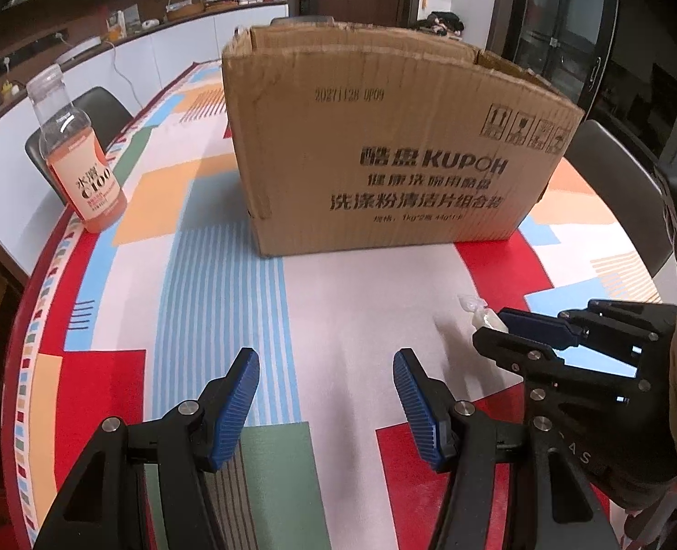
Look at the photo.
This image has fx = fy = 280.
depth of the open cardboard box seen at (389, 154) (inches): 6
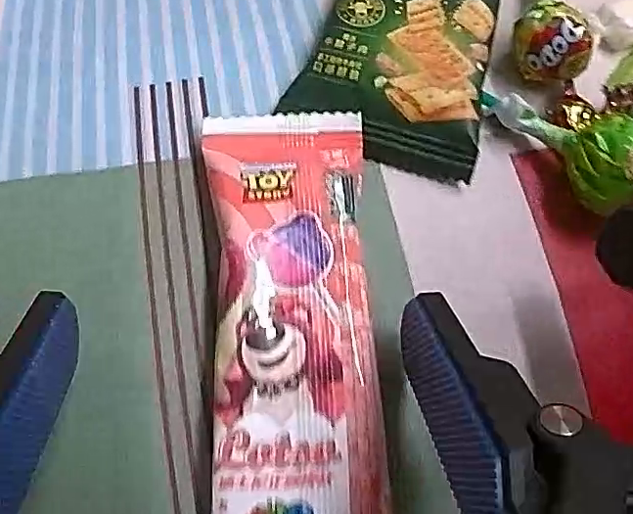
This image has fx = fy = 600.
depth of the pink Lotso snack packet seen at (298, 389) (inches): 5
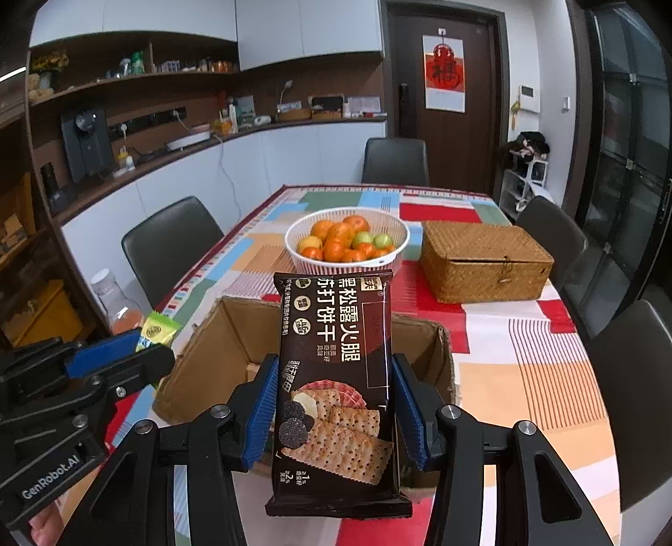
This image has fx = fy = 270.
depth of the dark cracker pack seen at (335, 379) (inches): 4
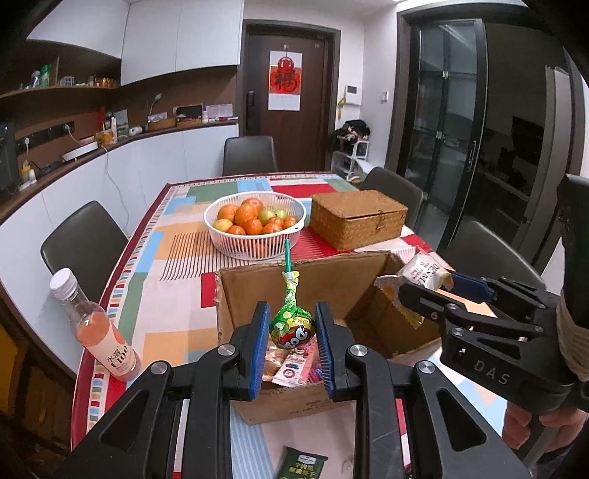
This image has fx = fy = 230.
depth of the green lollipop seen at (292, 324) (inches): 4
